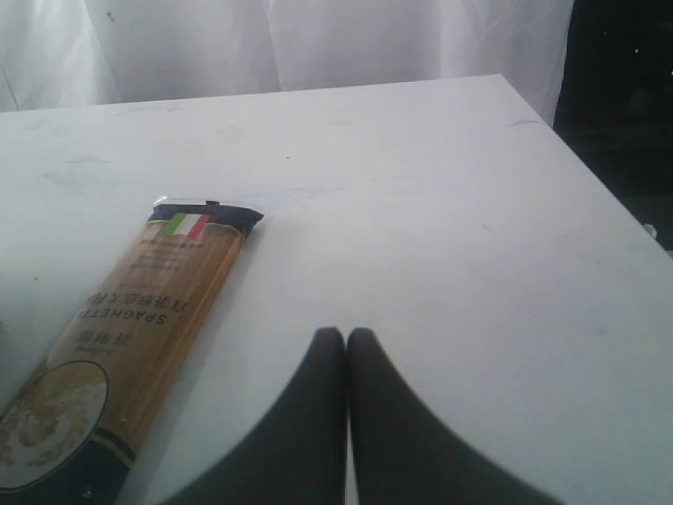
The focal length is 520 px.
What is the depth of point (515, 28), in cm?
76.8
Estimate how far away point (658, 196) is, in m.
1.740
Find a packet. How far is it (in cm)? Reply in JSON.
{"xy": [138, 327], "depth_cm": 33.4}
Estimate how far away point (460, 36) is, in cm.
76.8
